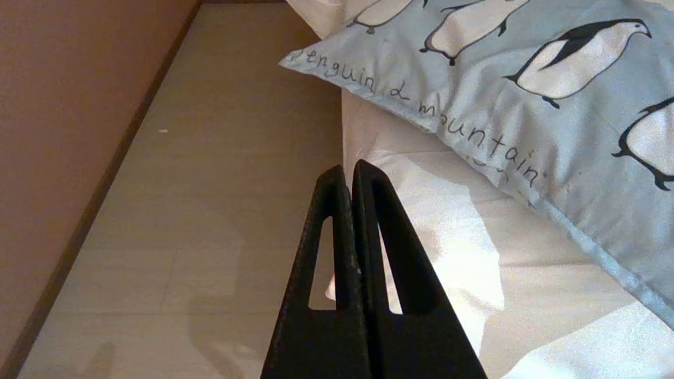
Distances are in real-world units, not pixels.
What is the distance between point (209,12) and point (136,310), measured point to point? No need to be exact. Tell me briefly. ~1.6 metres
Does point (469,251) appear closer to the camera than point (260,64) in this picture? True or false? True
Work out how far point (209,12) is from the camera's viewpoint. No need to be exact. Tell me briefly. Somewhere near 2.1 metres.
